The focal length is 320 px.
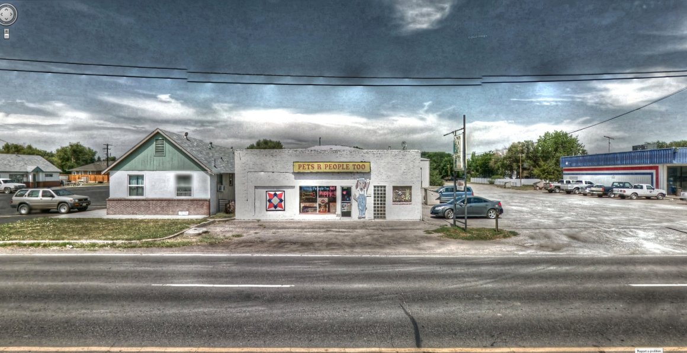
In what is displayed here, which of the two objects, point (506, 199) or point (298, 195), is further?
point (506, 199)

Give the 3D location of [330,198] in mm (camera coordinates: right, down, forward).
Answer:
(-909, 1515, 21766)

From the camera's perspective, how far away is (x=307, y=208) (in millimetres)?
21812

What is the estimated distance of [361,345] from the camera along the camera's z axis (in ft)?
17.7

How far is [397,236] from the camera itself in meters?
16.4

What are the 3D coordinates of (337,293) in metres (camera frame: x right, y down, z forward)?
(-0.14, 2.95, 8.05)

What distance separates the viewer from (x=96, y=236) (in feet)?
52.0

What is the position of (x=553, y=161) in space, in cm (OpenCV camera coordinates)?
(4618, -332, 7019)

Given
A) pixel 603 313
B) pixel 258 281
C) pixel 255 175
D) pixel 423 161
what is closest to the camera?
pixel 603 313

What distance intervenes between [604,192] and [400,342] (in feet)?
155

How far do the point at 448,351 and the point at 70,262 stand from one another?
1289cm

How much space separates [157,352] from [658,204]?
42.9m

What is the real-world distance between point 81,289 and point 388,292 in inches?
314

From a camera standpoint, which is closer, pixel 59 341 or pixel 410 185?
pixel 59 341

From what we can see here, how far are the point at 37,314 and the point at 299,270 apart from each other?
6146mm

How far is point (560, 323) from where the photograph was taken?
632 cm

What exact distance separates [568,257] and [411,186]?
10.4 m

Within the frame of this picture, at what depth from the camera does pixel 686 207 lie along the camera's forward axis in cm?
2862

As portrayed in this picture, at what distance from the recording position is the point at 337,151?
21.4 m

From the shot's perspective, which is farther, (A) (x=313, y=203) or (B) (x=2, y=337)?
(A) (x=313, y=203)

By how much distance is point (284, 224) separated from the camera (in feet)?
65.6

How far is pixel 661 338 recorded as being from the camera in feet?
18.7

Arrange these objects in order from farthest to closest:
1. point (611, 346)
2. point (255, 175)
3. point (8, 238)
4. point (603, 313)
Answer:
1. point (255, 175)
2. point (8, 238)
3. point (603, 313)
4. point (611, 346)
